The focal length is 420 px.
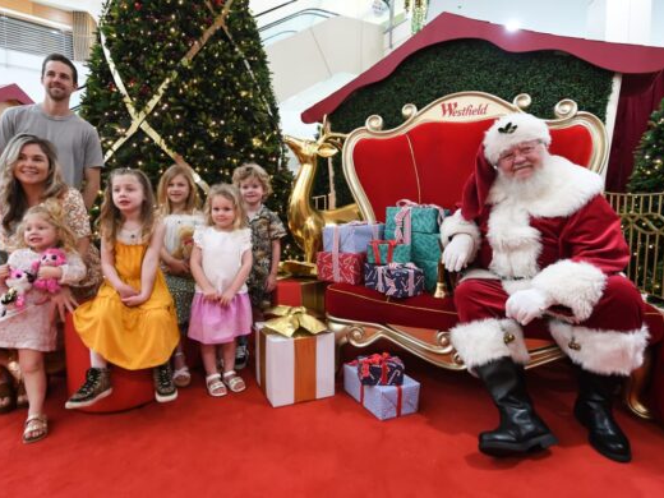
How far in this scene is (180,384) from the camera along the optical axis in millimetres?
2377

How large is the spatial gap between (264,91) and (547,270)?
2.93 metres

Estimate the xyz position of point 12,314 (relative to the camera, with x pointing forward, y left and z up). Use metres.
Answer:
(1.88, 1.51, -0.31)

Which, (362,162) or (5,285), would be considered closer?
(5,285)

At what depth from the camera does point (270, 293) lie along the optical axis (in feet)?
9.58

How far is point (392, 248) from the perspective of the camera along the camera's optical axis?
7.89 feet

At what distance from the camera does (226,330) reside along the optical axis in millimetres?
2264

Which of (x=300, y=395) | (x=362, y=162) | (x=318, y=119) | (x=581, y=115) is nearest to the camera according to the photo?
(x=300, y=395)

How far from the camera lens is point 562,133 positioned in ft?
9.20

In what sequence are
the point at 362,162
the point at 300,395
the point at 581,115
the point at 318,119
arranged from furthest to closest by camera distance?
the point at 318,119 > the point at 362,162 > the point at 581,115 > the point at 300,395

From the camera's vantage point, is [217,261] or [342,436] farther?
[217,261]

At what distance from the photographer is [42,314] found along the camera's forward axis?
195 centimetres

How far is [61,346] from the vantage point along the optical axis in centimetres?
219

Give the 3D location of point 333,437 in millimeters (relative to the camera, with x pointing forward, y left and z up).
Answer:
(1865, -6, -841)

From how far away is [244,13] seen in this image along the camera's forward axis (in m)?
3.58

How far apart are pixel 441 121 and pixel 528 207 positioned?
1325 mm

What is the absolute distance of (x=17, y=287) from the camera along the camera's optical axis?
1863mm

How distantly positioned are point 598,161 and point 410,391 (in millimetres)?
1844

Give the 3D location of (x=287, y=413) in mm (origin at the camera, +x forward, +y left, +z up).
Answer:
(2080, 224, -823)

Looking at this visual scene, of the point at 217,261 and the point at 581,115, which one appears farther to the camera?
the point at 581,115

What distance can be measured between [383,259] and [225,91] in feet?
7.07

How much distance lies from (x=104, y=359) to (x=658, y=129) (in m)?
5.83

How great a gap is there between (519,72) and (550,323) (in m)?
2.40
